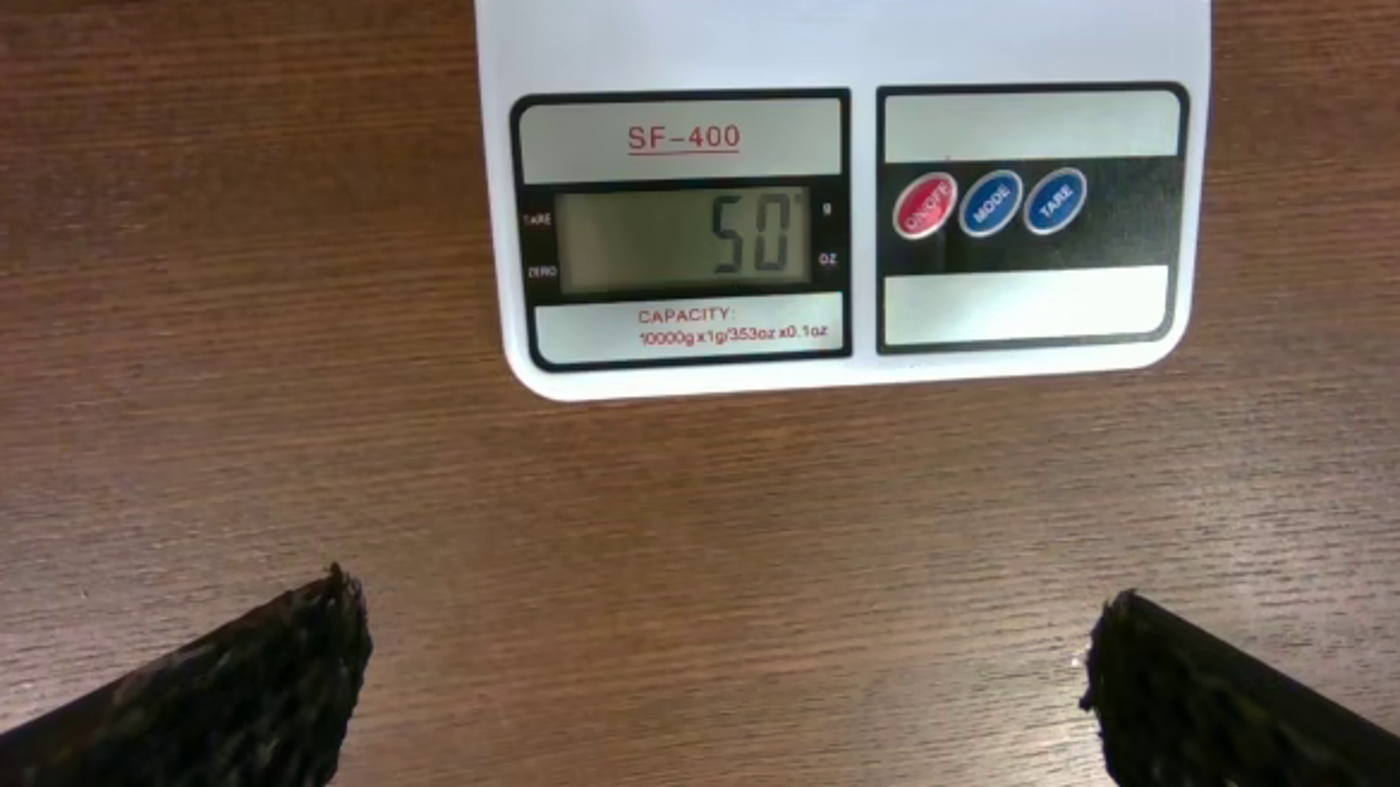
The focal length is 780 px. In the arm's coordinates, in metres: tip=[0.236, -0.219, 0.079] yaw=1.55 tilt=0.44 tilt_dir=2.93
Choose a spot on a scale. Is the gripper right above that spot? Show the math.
Scale: pixel (845, 127)
Going straight down, the gripper lands at: (704, 490)
Offset right in the image ≈ 0.027 m
Offset up in the image ≈ 0.080 m
Image right, in the arm's axes = (cos(yaw), sin(yaw)) = (cos(1.55), sin(1.55)) = (0.021, 1.000)
Image up, in the arm's axes = (-sin(yaw), cos(yaw)) = (-1.000, 0.021)
Move = offset right × image right + offset up × image up = 0.027 × (0.021, 1.000) + 0.080 × (-1.000, 0.021) = (-0.079, 0.029) m
New position = tip + move = (0.236, -0.219) + (-0.079, 0.029) = (0.157, -0.190) m
Distance to move = √((-0.079)² + 0.029²) = 0.084 m
Lined up (within 0.02 m)? 0.084 ≥ 0.02, so no
